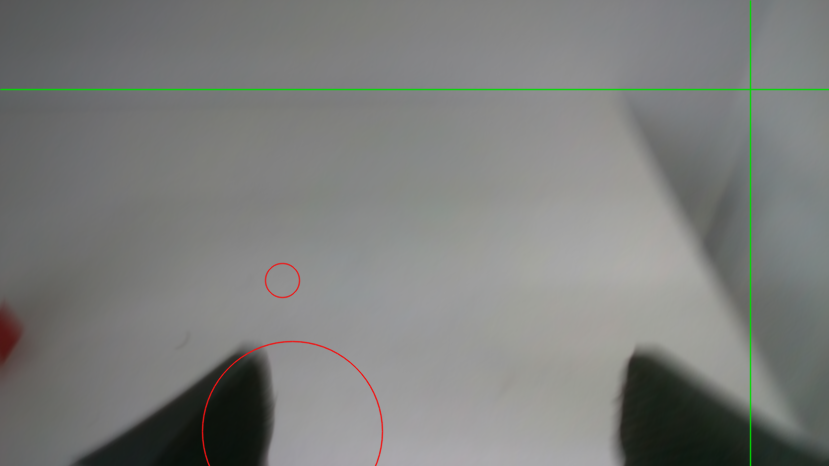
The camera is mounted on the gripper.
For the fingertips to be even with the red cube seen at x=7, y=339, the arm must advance 233 millimetres.
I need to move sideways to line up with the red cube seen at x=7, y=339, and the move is 273 millimetres to the left.
